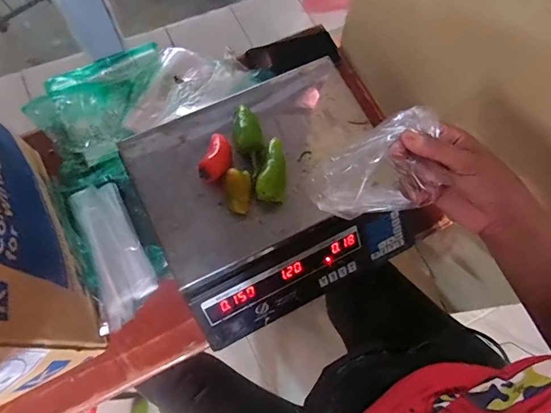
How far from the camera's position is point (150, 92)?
0.707m

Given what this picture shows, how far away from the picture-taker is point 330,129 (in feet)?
1.933

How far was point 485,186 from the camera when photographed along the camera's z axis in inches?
13.64

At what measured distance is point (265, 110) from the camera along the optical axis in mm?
598

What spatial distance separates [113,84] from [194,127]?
0.200m

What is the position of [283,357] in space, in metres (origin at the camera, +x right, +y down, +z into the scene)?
(0.018, 0.363, 0.980)

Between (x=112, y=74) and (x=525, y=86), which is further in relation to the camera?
(x=112, y=74)

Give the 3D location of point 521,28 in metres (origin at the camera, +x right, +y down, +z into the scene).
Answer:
(0.260, -0.188, 0.430)

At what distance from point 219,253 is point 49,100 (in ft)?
1.247

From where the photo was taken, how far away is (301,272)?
57.2 cm

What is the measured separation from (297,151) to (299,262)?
15.8 cm

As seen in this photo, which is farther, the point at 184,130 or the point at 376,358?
the point at 184,130

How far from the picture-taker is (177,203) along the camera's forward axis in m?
0.551

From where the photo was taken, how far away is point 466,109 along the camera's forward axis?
22.02 inches

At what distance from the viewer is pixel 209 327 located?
1.781 feet

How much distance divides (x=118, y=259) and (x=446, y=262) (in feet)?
1.911

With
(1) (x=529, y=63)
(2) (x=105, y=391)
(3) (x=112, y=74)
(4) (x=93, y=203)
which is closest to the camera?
(1) (x=529, y=63)

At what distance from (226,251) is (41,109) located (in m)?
0.383

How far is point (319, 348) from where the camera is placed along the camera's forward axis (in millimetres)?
982

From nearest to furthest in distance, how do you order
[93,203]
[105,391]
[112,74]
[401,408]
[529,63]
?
[401,408] → [529,63] → [105,391] → [93,203] → [112,74]

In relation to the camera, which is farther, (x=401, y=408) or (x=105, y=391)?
(x=105, y=391)

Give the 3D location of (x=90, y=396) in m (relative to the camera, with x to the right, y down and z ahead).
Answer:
(-0.255, 0.263, 0.561)

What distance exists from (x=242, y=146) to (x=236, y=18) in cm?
86.2
